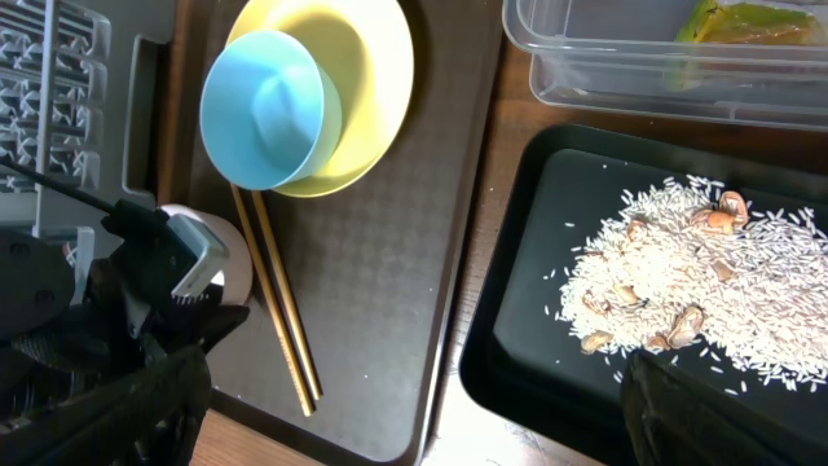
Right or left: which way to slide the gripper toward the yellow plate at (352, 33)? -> left
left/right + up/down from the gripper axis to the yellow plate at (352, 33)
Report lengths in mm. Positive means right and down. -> (-48, -76)
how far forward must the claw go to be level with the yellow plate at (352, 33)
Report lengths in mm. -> 296
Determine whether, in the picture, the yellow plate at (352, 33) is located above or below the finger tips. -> above
